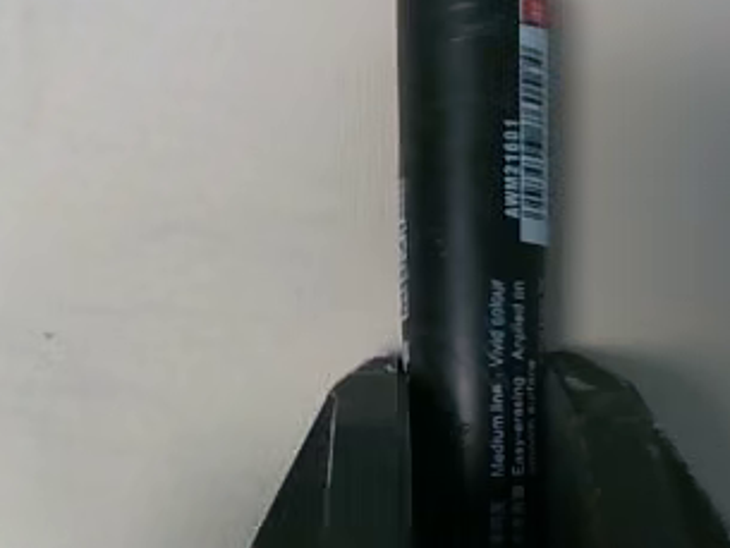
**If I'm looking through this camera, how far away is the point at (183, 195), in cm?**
It's 12.5 centimeters away.

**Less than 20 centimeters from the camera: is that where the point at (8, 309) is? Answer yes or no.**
yes

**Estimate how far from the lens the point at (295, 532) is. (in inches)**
That's 3.5 inches.

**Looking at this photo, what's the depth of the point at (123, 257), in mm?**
Somewhere near 124 millimeters.

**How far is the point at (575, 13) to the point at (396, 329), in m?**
Just about 0.047 meters.

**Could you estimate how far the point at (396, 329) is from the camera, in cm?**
The point at (396, 329) sits about 12.1 centimeters away.

